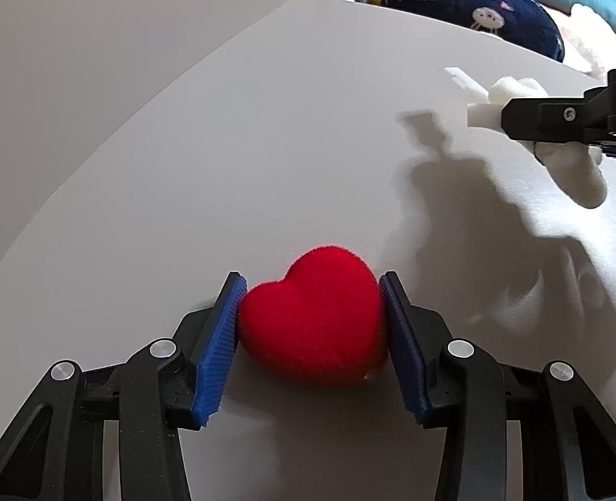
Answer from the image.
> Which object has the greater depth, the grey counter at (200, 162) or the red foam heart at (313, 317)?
The grey counter.
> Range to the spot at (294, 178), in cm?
Roughly 16.4 cm.
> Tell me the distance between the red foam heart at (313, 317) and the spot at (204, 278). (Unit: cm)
Roughly 6.0 cm.
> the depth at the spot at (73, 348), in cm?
Roughly 12.0 cm.
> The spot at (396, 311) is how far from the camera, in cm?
Roughly 9.4 cm.
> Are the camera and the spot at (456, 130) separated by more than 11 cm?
Yep.
